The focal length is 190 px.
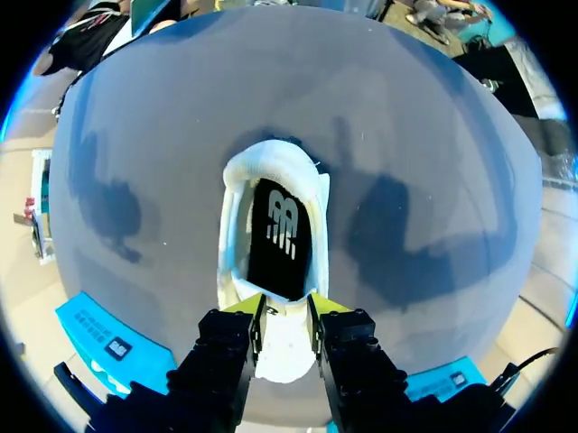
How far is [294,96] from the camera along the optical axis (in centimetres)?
18.4

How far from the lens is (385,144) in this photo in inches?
7.39

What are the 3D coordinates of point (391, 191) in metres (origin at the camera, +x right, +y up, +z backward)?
(0.120, 0.034, -0.196)

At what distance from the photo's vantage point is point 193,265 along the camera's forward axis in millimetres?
225

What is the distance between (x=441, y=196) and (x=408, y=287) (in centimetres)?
13.2

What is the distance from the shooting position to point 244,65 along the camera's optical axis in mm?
178

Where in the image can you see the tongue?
[285,347]

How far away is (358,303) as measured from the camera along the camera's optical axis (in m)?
0.222

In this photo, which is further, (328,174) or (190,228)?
(190,228)

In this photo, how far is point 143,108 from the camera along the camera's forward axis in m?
0.191

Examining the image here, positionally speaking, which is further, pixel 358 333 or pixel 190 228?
pixel 190 228

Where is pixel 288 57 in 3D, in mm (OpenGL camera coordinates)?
(1, 205, -174)

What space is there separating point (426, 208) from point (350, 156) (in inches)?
4.78

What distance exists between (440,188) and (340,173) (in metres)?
0.146

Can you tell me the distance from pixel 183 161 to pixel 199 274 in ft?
0.480

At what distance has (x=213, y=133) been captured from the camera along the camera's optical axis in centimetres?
19.6

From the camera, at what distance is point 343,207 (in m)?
0.203

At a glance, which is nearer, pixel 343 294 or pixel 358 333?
pixel 358 333
